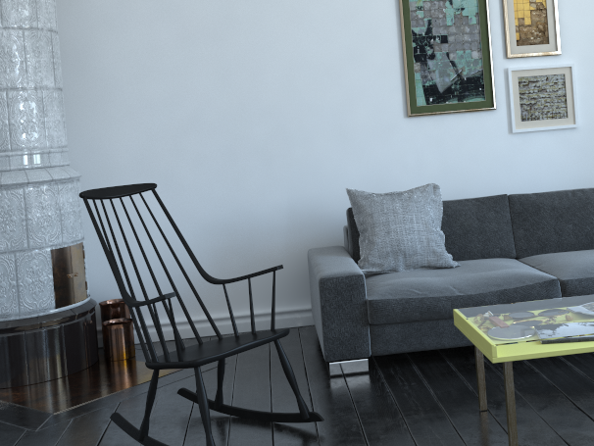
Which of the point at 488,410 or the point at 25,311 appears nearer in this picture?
the point at 488,410

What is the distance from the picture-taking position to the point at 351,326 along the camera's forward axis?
4166 mm

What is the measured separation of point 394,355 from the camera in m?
4.48

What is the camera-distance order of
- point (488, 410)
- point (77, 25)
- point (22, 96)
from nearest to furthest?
1. point (488, 410)
2. point (22, 96)
3. point (77, 25)

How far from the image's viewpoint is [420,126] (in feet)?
17.2

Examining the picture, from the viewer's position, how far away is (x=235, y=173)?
5.22 metres

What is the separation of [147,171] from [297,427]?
2.18 m

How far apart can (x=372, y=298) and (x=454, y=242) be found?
0.92 m

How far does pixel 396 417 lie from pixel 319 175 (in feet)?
6.62

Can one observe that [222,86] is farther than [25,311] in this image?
Yes

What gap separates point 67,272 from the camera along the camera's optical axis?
4733 millimetres

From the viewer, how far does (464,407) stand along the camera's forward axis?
3.59 meters

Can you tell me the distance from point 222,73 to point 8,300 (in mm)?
1729

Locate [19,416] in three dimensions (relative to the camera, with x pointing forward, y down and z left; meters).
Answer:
(4.10, 0.85, 1.24)

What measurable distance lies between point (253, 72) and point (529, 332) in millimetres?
6864

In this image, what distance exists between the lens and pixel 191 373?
4.51 meters

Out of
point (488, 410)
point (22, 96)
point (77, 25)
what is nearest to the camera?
point (488, 410)

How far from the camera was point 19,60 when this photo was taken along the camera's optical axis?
4.54 meters

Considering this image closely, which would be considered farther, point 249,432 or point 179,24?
point 179,24

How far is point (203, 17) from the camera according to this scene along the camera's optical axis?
5119 mm

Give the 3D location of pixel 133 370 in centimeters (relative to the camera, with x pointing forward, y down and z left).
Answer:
(469, 76, 84)

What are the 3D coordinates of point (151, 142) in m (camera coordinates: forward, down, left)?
(5.18, -0.48, 0.86)

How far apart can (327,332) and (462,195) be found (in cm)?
158
